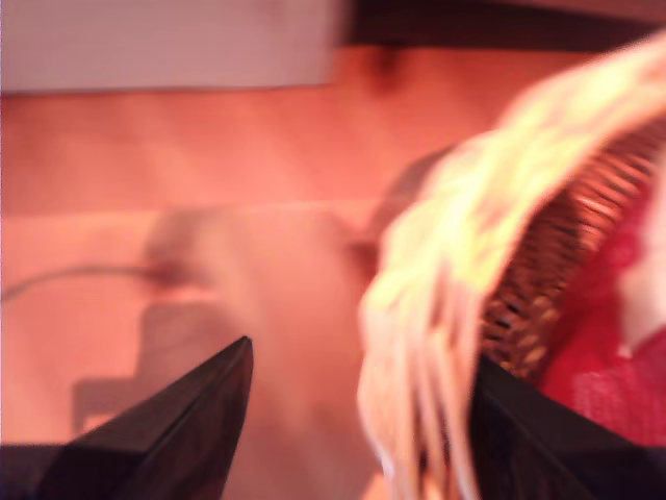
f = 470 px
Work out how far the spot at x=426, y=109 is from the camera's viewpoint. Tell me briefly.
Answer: 231 mm from the camera.
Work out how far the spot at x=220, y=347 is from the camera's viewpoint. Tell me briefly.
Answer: 202 mm from the camera.
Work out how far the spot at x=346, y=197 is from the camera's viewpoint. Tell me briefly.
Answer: 219 mm from the camera.
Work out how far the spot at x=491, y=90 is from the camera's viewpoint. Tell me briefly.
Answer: 236 mm from the camera.
